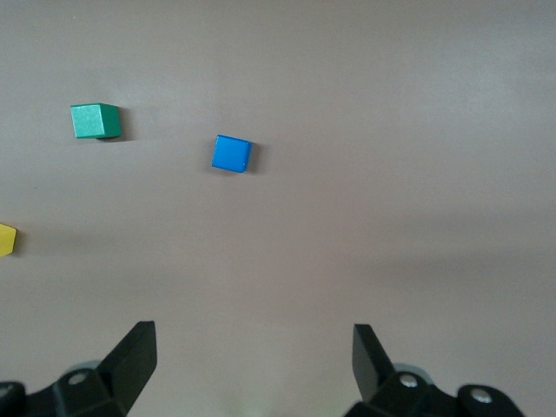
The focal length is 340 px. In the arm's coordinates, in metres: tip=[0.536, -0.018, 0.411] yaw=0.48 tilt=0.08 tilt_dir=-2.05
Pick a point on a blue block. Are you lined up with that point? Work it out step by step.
Blue block: pixel (232, 151)
Going straight down, the gripper lands at: (287, 205)
Offset right in the image ≈ -0.082 m
Offset up in the image ≈ 0.091 m
Image right, in the arm's axes = (cos(yaw), sin(yaw)) = (cos(0.48), sin(0.48)) = (0.887, 0.462)
Image up, in the arm's axes = (-sin(yaw), cos(yaw)) = (-0.462, 0.887)
Move = offset right × image right + offset up × image up = -0.082 × (0.887, 0.462) + 0.091 × (-0.462, 0.887) = (-0.115, 0.043) m
Goal = tip + move = (0.536, -0.018) + (-0.115, 0.043) = (0.421, 0.025) m
Length of the move = √((-0.115)² + 0.043²) = 0.123 m
Lined up (within 0.02 m)? 0.123 ≥ 0.02, so no
